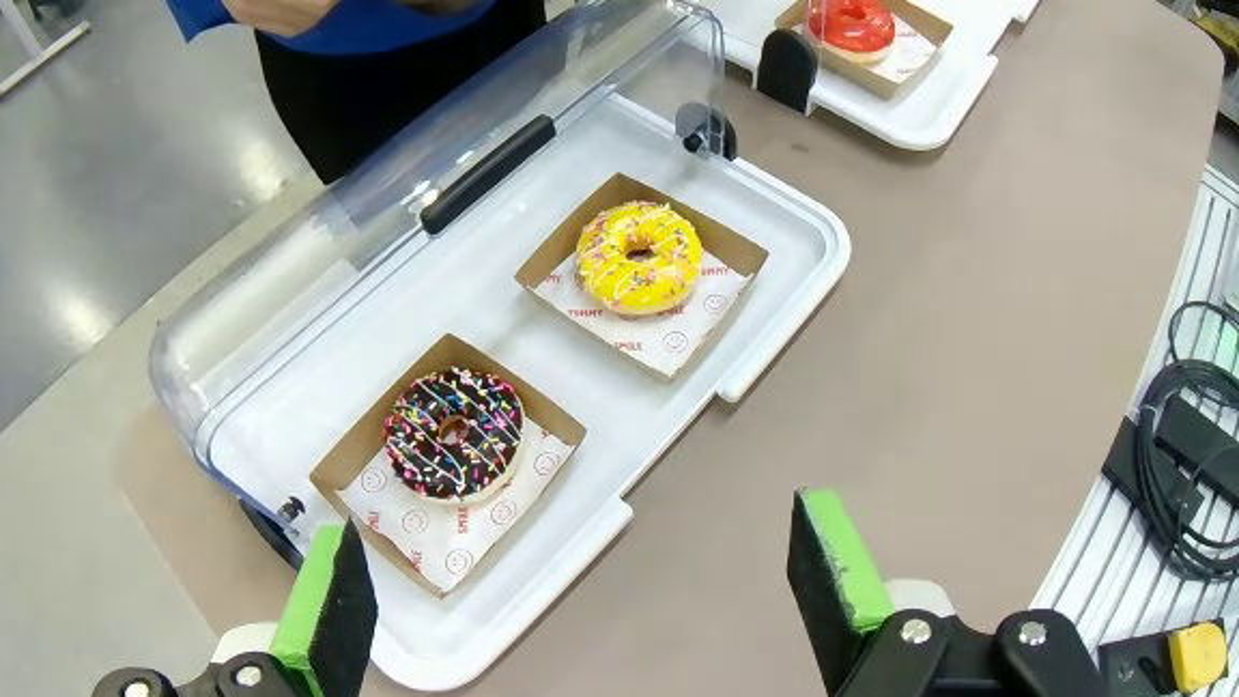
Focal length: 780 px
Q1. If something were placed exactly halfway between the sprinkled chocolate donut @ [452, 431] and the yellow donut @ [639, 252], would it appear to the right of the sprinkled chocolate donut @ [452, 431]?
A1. Yes

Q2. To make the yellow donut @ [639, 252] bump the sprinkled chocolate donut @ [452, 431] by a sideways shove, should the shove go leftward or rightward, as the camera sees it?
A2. Leftward

